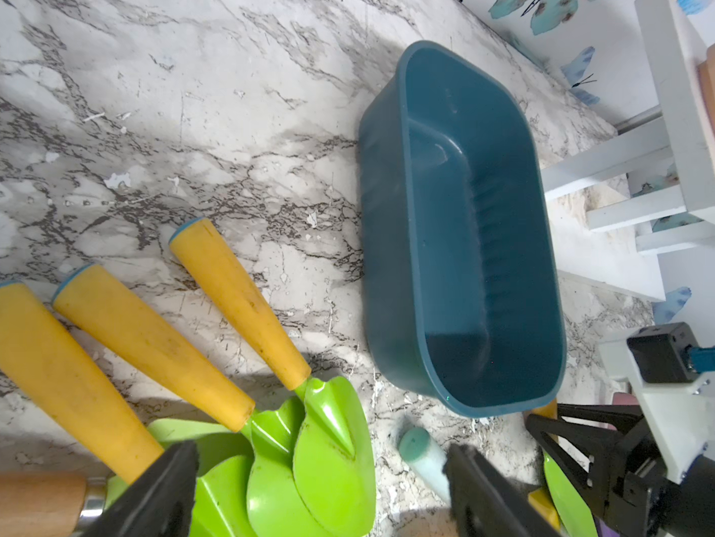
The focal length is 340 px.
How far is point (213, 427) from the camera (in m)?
0.17
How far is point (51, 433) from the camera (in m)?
0.15
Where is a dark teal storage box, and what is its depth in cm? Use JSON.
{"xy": [465, 330], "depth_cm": 30.2}
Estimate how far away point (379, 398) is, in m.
0.25
